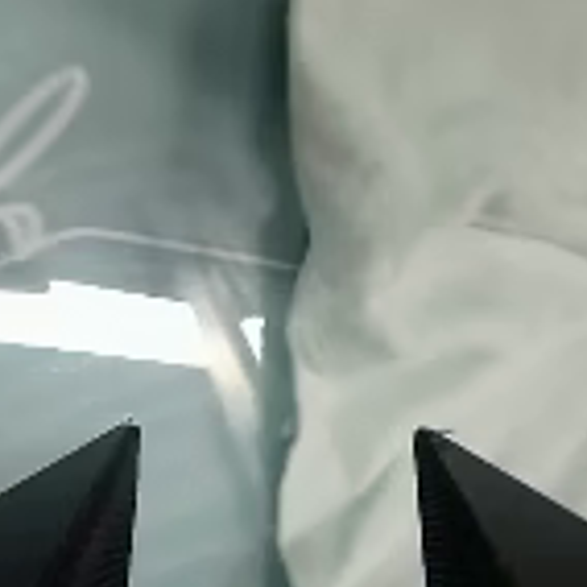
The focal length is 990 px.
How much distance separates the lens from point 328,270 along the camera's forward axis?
0.23 meters

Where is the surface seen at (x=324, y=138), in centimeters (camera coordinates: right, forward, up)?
(0.6, 20.5, 3.2)

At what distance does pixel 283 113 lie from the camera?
0.20 metres

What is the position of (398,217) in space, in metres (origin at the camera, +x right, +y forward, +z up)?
(0.024, 0.227, 0.017)

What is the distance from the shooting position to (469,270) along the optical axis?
0.842ft

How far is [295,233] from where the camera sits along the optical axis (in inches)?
8.78

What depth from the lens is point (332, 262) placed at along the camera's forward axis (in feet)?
0.76

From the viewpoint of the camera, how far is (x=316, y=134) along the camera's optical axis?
0.20 metres

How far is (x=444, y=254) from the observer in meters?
0.25

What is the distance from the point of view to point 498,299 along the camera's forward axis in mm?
270

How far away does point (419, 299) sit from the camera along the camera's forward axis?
0.829ft
